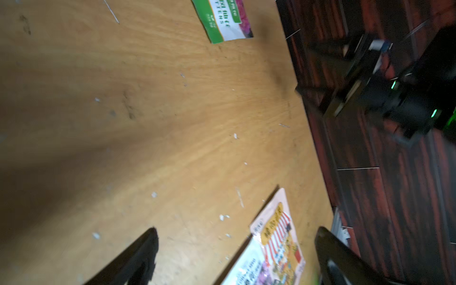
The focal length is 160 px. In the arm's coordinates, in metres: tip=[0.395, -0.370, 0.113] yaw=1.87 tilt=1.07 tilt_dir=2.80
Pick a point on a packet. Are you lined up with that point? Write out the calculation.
Packet: pixel (273, 230)
Spot straight below the gripper: (162, 221)
Error right in the image ≈ 0.199 m
Error up in the image ≈ -0.031 m
Image right, in the arm's axes = (cos(yaw), sin(yaw)) = (cos(1.87), sin(1.87)) = (-0.295, 0.956)
Image up, in the arm's axes = (-sin(yaw), cos(yaw)) = (-0.956, -0.295)
Move = error right × image right + error up × image up = 0.199 × (-0.295, 0.956) + (-0.031) × (-0.956, -0.295) = (-0.029, 0.199) m
New position = tip + move = (0.395, -0.370) + (-0.029, 0.199) = (0.366, -0.171) m
Distance to move = √((-0.029)² + 0.199²) = 0.201 m
Lined up (within 0.02 m)? 0.201 ≥ 0.02, so no
